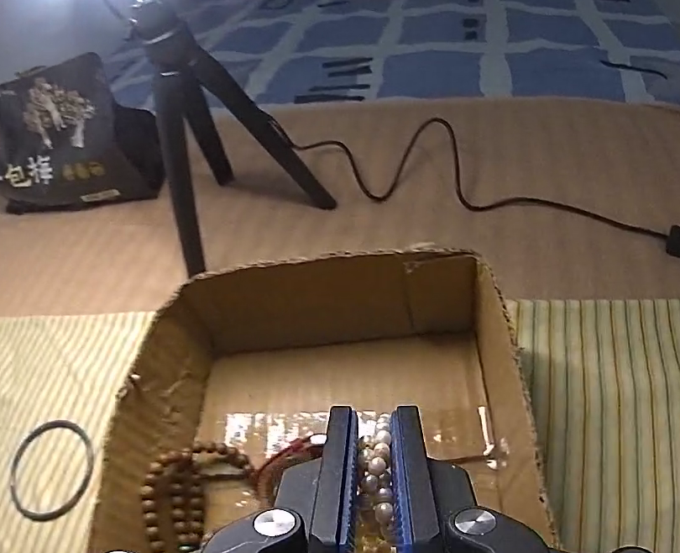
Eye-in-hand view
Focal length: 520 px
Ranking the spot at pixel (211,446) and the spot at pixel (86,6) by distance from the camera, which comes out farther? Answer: the spot at pixel (86,6)
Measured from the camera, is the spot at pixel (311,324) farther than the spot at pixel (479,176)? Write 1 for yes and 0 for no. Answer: 0
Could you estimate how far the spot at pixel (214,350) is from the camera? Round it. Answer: 0.29 m
